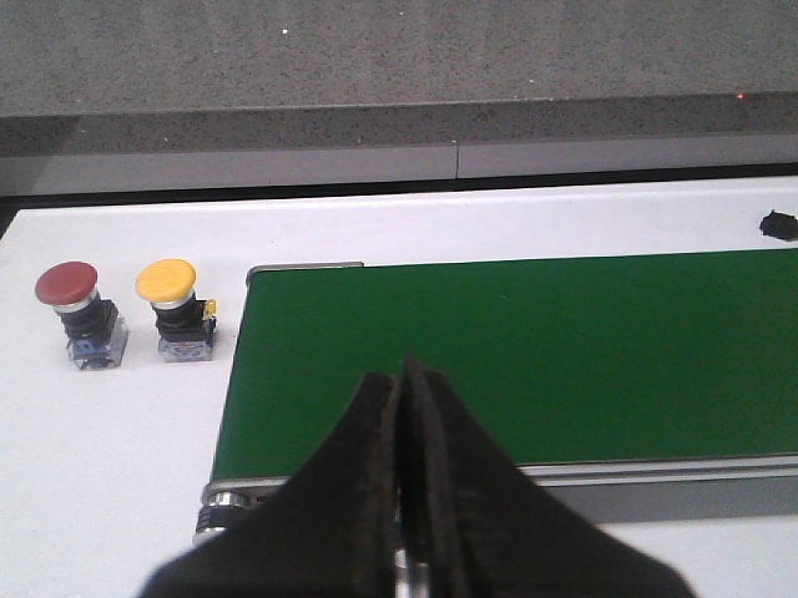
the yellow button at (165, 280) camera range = 15.8 inches
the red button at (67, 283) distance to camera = 15.8 inches
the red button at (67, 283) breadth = 1.5 inches
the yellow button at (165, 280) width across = 1.4 inches
